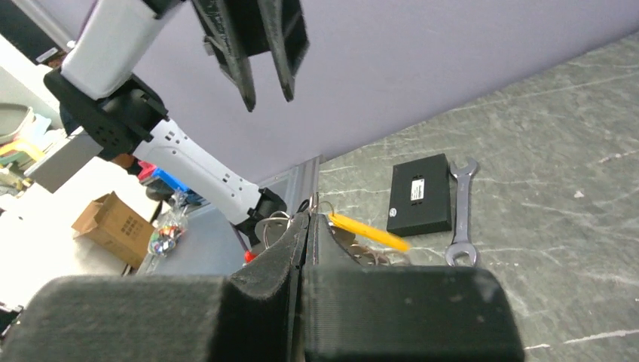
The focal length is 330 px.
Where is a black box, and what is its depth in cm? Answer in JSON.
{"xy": [420, 188], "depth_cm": 56.8}
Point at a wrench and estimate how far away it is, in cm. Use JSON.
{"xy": [460, 248], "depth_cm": 47.1}
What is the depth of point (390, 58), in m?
0.682
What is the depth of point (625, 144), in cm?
46.4
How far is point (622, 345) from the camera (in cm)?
32.0
